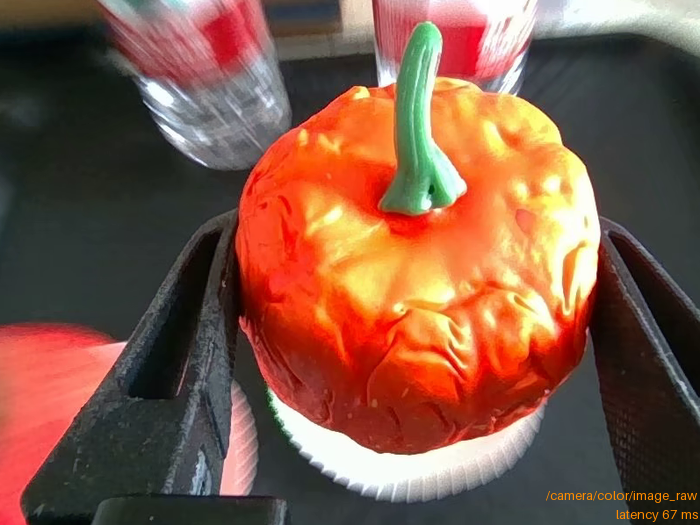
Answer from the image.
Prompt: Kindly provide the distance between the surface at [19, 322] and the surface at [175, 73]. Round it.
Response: 14 cm.

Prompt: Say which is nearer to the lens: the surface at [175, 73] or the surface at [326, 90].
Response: The surface at [175, 73].

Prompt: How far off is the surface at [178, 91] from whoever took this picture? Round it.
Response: 26 cm.

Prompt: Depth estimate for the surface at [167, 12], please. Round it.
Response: 23 cm.

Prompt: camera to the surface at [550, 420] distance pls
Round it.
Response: 22 cm.

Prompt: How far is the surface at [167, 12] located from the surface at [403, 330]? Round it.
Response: 19 cm.

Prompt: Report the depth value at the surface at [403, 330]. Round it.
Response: 9 cm.

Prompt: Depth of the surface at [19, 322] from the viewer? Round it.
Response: 28 cm.

